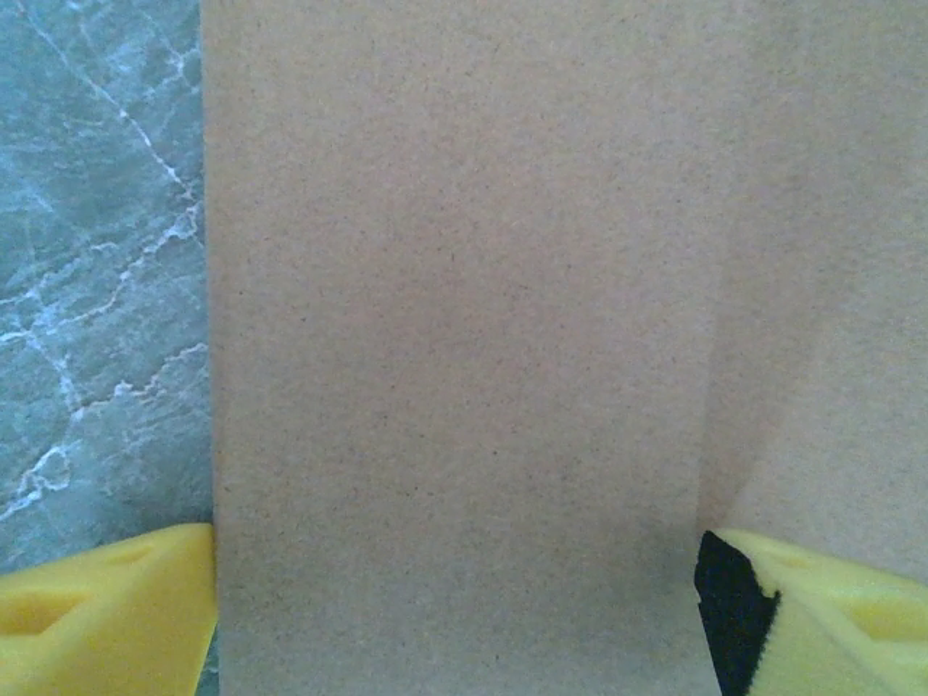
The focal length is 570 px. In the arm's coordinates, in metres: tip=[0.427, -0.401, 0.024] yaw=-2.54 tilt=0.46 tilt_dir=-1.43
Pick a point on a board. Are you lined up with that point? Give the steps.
Board: pixel (457, 334)
Where the gripper would land: (454, 541)
Offset right in the picture ≈ 0.001 m
Offset up in the picture ≈ 0.037 m
Picture right, in the arm's axes = (cos(yaw), sin(yaw)) = (cos(-2.54), sin(-2.54)) = (-0.824, -0.566)
Picture up, in the arm's axes = (-sin(yaw), cos(yaw)) = (0.566, -0.824)
Move = offset right * picture right + offset up * picture up = 0.001 * (-0.824, -0.566) + 0.037 * (0.566, -0.824) = (0.020, -0.031) m
Target = tip + move = (0.427, -0.401) + (0.020, -0.031) = (0.447, -0.432) m
Length of the move = sqrt(0.020^2 + (-0.031)^2) = 0.037 m
Lined up (within 0.02 m)? 0.037 >= 0.02, so no
